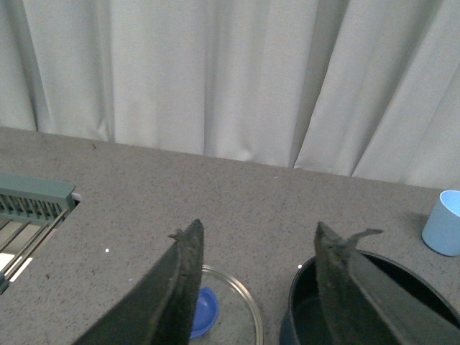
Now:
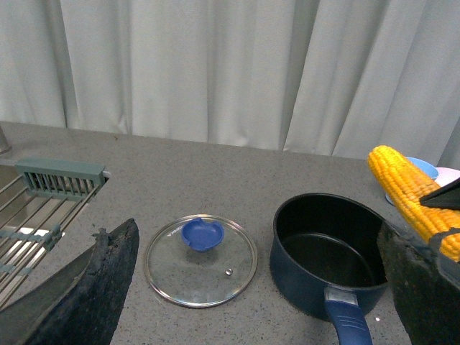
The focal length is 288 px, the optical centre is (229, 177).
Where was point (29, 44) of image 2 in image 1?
out of view
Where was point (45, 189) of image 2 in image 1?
[3, 209]
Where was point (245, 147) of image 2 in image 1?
[248, 163]
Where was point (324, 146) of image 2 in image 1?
[344, 165]
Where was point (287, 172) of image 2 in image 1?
[299, 198]
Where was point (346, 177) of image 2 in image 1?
[371, 207]
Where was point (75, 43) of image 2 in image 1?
[40, 29]
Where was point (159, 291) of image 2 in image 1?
out of view
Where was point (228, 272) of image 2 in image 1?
out of view
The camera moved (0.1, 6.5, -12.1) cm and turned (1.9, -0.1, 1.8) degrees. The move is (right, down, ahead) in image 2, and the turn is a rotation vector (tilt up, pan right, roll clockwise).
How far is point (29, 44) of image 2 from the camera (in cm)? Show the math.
In image 1: out of view, so can't triangulate
Estimated depth ≈ 65.0 cm
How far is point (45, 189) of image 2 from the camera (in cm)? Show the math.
In image 1: (3, 209)
Lens distortion: small
With the camera's turn undone = (3, 209) rotated by (-1.9, 0.1, -1.8) degrees = (4, 226)
Disparity in x = 4 − 45 = -41 px
Pixels from centre = 4 − 229 = -225 px
Depth = (focal length × move right − pixels from centre × move ahead) ÷ disparity = (288 × 0.1 − (-225) × (-12.1)) ÷ (-41) = (28.8 − 2722.5) ÷ (-41) = -2693.7 ÷ (-41) = 65.7 cm
